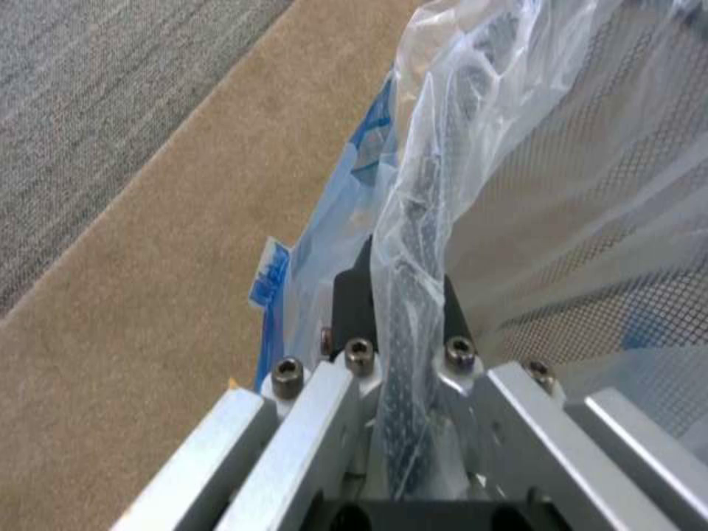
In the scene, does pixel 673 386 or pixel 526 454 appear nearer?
pixel 526 454

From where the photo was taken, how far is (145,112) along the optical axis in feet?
1.646

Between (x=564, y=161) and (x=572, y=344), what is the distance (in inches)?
3.35

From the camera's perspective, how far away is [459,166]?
12.1 cm

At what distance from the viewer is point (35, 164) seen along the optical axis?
443mm

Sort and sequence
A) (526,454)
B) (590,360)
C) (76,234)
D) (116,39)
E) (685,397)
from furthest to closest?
(116,39)
(76,234)
(590,360)
(685,397)
(526,454)

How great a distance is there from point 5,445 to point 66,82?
347 millimetres

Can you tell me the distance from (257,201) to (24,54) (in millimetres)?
339

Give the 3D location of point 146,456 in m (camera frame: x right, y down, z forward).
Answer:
(-0.230, 0.155, 0.391)

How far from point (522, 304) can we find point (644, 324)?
0.064 metres

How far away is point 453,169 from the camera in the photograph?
0.119m

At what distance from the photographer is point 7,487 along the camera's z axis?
0.352 meters

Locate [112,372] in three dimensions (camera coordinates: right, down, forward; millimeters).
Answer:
(-276, 88, 403)

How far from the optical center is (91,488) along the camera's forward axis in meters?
0.370

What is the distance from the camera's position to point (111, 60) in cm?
50.8

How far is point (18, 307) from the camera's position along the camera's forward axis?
39.3 centimetres

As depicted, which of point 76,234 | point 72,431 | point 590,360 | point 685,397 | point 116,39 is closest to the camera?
point 685,397

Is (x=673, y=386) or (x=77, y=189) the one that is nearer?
(x=673, y=386)

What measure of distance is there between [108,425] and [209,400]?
10.5 cm

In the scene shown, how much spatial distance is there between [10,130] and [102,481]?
348mm

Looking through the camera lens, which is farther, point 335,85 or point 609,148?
point 335,85

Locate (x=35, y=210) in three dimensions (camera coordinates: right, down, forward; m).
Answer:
(-0.388, -0.053, 0.428)

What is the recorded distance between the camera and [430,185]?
116 mm
